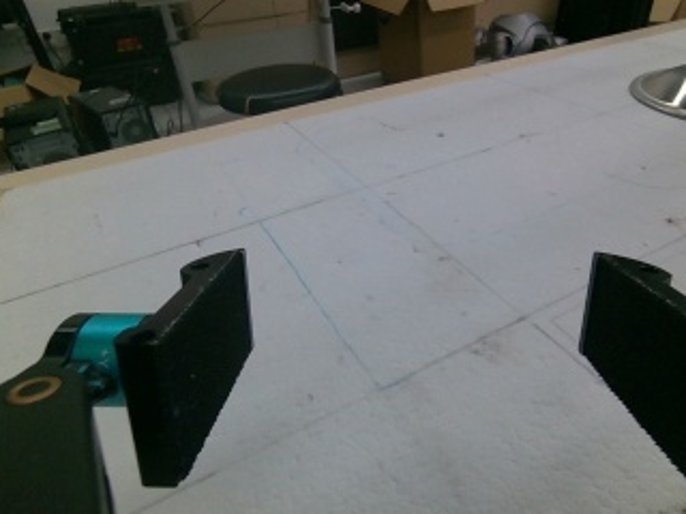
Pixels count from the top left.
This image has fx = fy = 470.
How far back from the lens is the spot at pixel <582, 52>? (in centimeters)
Approx. 46.3 cm

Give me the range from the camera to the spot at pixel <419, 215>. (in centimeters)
Approx. 24.2 cm

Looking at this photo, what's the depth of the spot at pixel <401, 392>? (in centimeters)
Approx. 15.5 cm

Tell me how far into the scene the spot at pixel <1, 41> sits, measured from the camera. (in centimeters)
Approx. 198.0 cm

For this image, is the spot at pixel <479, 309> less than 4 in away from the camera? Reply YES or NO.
NO

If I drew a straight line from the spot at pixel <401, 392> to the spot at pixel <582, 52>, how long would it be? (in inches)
Approx. 18.2 in

